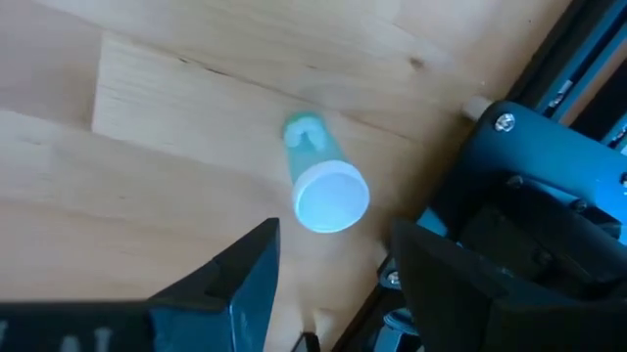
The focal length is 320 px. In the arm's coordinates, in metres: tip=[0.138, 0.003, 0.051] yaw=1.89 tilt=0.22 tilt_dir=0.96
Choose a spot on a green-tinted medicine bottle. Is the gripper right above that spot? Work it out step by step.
Green-tinted medicine bottle: pixel (321, 181)
Going straight down, the gripper lands at: (341, 221)
Offset right in the picture: about -0.006 m
Offset up in the picture: about 0.016 m
Picture right, in the arm's axes = (cos(yaw), sin(yaw)) = (cos(1.89), sin(1.89)) = (-0.314, 0.949)
Picture up, in the arm's axes = (-sin(yaw), cos(yaw)) = (-0.949, -0.314)
Move = offset right * picture right + offset up * picture up = -0.006 * (-0.314, 0.949) + 0.016 * (-0.949, -0.314) = (-0.013, -0.011) m
Target = tip + move = (0.138, 0.003) + (-0.013, -0.011) = (0.125, -0.008) m
Distance to move = sqrt((-0.013)^2 + (-0.011)^2) = 0.017 m
Lined up (within 0.02 m)? 0.017 < 0.02, so yes
